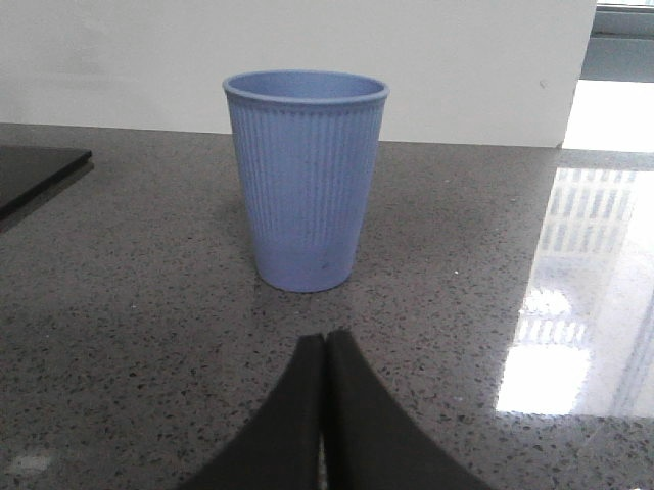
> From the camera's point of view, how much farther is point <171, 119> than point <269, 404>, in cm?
46.5 centimeters
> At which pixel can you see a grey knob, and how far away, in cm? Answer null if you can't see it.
null
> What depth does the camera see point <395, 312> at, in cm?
26.2 centimeters
